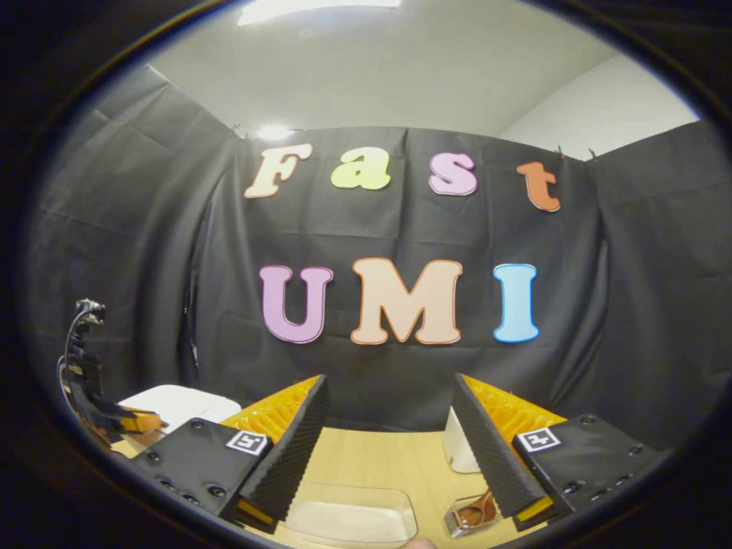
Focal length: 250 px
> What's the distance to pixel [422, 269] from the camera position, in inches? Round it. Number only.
33
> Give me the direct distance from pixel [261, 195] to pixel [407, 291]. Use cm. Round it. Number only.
72
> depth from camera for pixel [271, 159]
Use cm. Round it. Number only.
92
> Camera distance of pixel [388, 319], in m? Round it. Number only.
0.80
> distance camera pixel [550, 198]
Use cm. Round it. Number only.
87
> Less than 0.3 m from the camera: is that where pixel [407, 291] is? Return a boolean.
False
